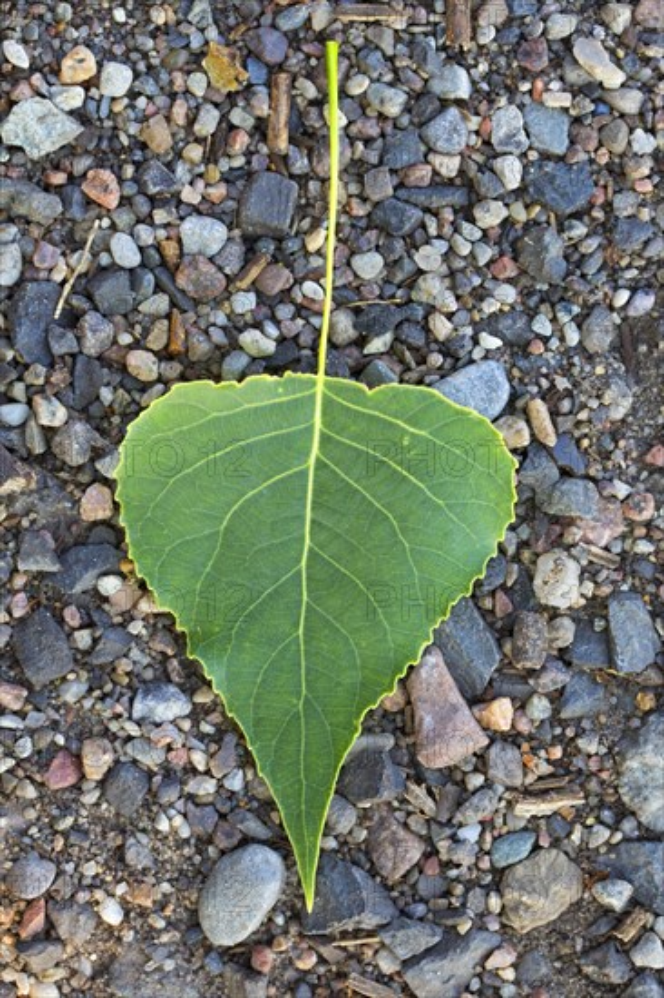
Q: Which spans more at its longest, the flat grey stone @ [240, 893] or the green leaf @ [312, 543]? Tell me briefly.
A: I think the green leaf.
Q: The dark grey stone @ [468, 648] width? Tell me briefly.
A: Close to 0.9 centimetres.
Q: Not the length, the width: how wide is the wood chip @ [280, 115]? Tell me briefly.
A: Somewhere near 0.3 centimetres.
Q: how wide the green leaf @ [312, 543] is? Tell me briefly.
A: Maybe 5.9 centimetres.
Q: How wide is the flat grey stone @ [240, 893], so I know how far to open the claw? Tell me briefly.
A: Just about 1.2 centimetres.
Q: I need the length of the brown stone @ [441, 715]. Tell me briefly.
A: 2.0 centimetres, roughly.
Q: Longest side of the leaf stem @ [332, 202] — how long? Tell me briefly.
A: It's 5.7 centimetres long.
